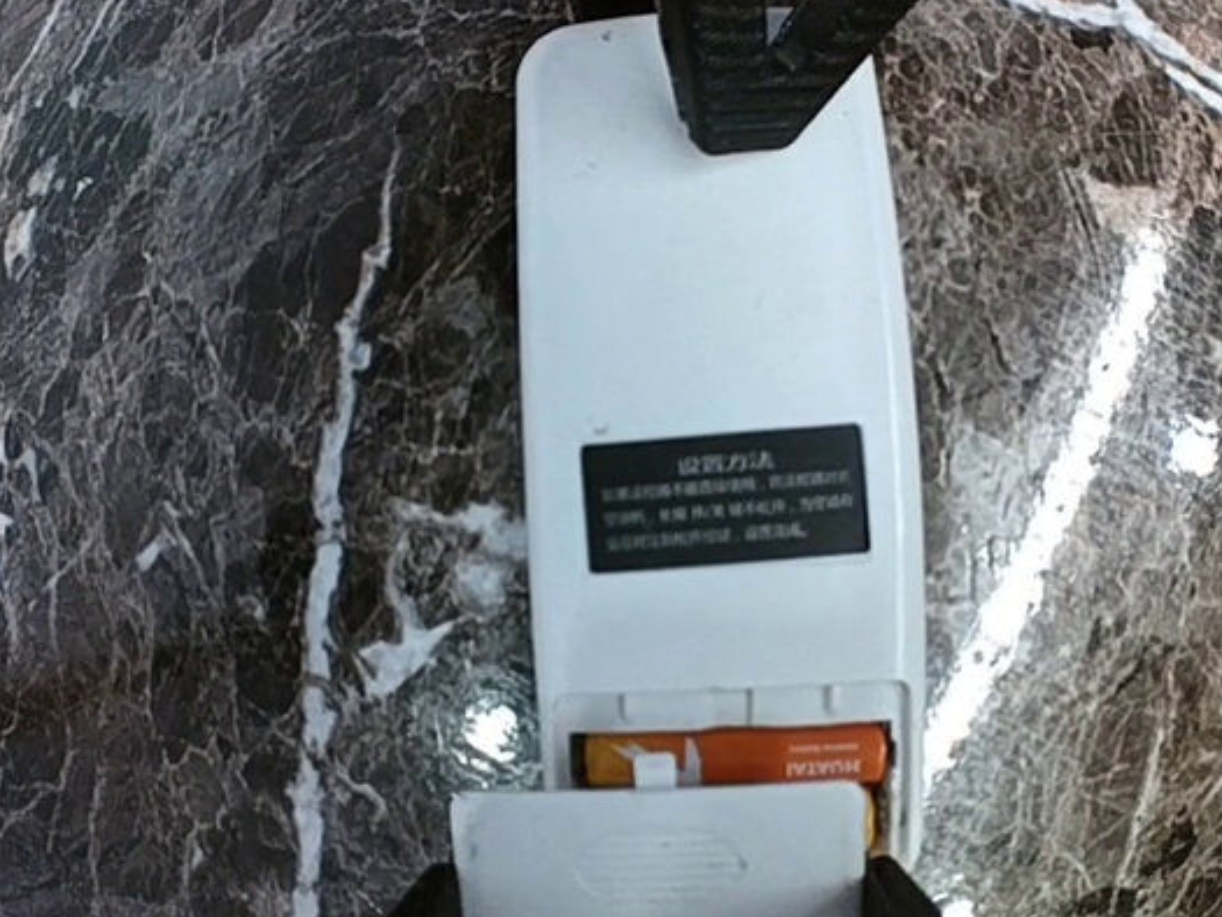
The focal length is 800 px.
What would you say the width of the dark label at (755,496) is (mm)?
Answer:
16 mm
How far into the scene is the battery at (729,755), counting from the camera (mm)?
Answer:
103 mm
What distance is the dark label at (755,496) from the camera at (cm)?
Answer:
10.2 cm
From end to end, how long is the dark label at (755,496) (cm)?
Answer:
3.6 cm
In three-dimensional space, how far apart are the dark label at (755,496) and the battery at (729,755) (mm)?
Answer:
35 mm
